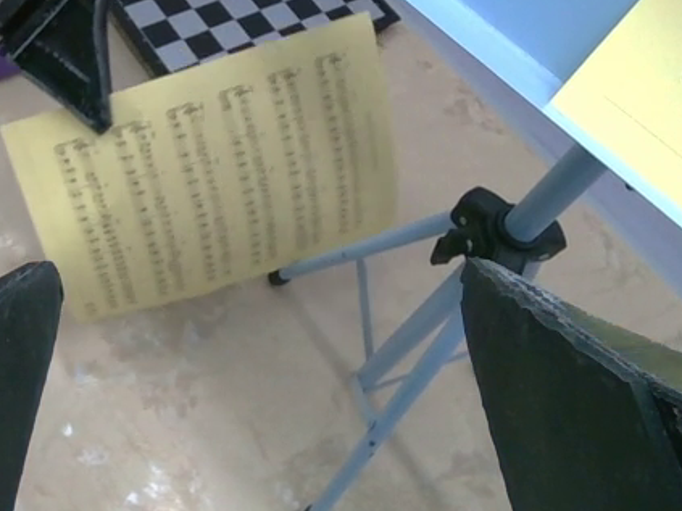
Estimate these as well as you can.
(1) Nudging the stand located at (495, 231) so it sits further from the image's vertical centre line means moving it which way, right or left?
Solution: right
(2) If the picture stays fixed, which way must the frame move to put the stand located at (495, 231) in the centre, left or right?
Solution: right
